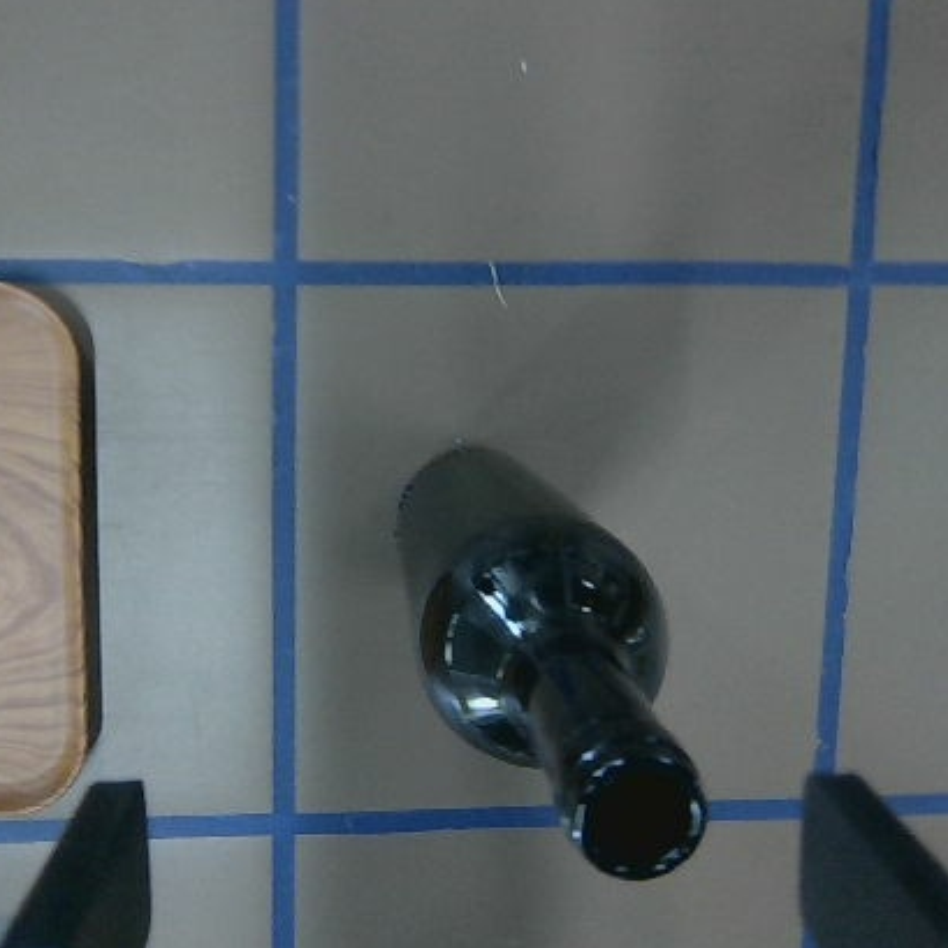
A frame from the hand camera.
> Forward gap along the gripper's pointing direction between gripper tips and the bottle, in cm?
12.5 centimeters
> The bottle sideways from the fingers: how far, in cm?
2.9 centimeters right
